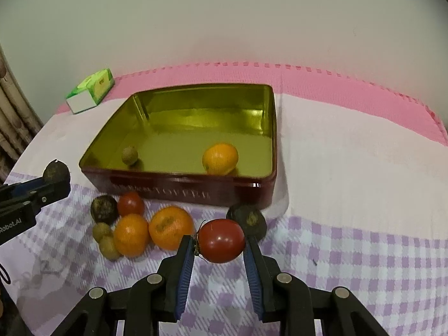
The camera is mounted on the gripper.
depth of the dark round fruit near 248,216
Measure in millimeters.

Close to 171mm.

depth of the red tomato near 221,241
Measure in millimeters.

Close to 107mm.

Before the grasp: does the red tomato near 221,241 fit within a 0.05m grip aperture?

Yes.

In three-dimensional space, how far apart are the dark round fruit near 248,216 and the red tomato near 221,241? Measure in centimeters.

My estimate is 6.9cm.

